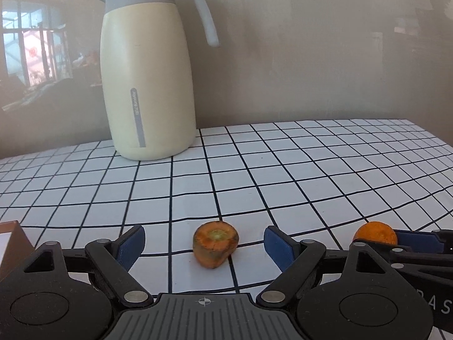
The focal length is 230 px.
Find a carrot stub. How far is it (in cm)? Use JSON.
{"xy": [216, 240], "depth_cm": 16.3}
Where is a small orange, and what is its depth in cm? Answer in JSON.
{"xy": [375, 231], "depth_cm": 13.3}
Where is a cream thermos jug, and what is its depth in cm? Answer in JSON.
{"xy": [145, 56], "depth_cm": 25.7}
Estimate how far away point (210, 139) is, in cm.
37.7
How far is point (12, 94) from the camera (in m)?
0.365
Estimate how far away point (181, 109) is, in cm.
31.4
